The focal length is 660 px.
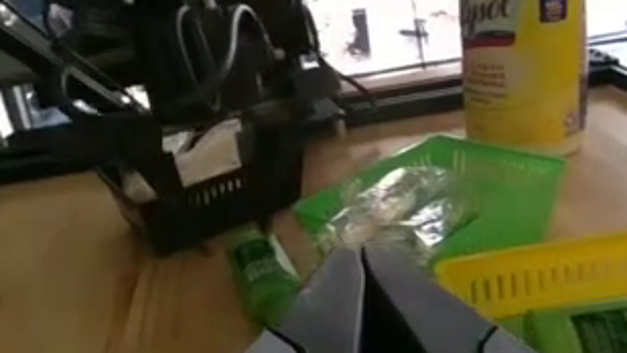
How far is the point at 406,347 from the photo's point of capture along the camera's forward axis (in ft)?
0.249

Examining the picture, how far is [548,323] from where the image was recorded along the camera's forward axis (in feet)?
0.987

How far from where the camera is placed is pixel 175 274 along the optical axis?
1.584 feet

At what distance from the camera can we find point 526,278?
0.342 meters

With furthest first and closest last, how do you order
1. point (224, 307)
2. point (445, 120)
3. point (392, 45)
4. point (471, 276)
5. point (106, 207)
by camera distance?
point (392, 45) > point (445, 120) > point (106, 207) > point (224, 307) > point (471, 276)

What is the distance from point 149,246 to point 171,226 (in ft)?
0.096

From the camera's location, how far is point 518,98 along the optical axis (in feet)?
1.816

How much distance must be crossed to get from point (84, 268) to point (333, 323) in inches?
18.76

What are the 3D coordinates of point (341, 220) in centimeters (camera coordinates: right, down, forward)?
(1.5, 2.3, 35.2)

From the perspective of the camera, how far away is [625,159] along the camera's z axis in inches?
21.88

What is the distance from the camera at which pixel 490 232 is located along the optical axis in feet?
1.292

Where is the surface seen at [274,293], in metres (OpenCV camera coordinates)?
(-0.023, 0.071, 0.402)

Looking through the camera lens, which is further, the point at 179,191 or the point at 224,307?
the point at 179,191

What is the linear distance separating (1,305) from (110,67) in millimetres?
592

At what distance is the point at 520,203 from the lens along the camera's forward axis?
0.416 metres

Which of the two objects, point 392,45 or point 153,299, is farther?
point 392,45

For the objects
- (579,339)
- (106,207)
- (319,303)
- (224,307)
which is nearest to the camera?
(319,303)

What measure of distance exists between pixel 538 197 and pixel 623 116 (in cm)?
28.2

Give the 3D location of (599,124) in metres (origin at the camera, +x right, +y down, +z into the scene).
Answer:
(0.276, -0.050, 0.636)

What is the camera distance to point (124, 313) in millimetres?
443

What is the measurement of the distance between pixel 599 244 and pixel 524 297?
0.048 meters

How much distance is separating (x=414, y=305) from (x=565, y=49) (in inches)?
20.15

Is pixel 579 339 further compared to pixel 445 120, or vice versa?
pixel 445 120
